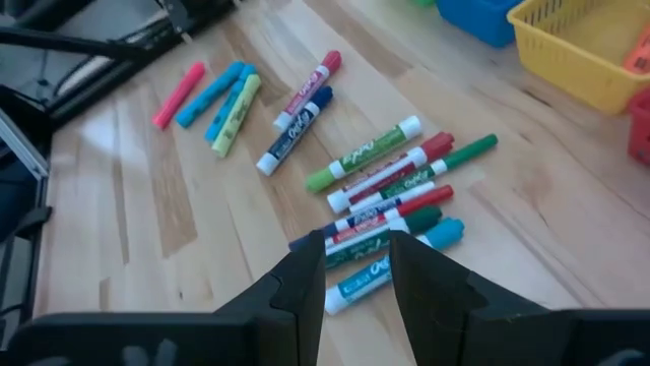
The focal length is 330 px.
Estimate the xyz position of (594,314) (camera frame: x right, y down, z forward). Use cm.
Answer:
(2.9, 1.4, 3.5)

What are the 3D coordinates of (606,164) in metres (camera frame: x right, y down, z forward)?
(0.207, -0.015, 0.241)

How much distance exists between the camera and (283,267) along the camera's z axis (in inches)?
3.07

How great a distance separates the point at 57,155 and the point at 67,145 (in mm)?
22

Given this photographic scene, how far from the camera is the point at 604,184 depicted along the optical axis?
0.235 metres

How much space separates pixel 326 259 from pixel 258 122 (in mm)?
210

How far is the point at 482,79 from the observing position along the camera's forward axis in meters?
0.316

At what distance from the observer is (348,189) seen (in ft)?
0.951

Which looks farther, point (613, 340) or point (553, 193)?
point (553, 193)

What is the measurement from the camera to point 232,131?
0.395 m

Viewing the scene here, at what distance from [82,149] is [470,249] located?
0.588 meters

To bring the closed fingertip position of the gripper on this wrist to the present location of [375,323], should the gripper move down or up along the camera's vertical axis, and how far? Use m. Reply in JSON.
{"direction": "down", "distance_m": 0.086}

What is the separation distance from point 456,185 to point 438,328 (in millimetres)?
224

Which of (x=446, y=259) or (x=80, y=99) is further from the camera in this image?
(x=80, y=99)

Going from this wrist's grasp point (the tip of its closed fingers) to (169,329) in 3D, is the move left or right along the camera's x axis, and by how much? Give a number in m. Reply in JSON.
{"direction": "left", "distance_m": 0.028}

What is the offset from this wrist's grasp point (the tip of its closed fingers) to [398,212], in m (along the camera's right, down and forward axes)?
(0.049, 0.005, 0.162)

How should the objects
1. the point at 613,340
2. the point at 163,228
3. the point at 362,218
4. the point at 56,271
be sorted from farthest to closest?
the point at 56,271 > the point at 163,228 > the point at 362,218 > the point at 613,340

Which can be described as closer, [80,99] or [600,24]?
[600,24]

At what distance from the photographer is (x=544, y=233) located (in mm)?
234

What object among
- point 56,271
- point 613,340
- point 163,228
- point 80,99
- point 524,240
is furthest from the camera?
point 80,99

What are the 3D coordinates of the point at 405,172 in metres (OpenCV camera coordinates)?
(0.068, -0.011, 0.285)

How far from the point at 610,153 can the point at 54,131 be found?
799mm

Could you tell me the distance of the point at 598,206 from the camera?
0.753ft

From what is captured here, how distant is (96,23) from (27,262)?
74.8 cm

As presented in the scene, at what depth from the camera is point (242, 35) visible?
52.2 centimetres

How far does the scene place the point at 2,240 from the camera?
48.6cm

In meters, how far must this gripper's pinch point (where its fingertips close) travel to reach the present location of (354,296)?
0.153
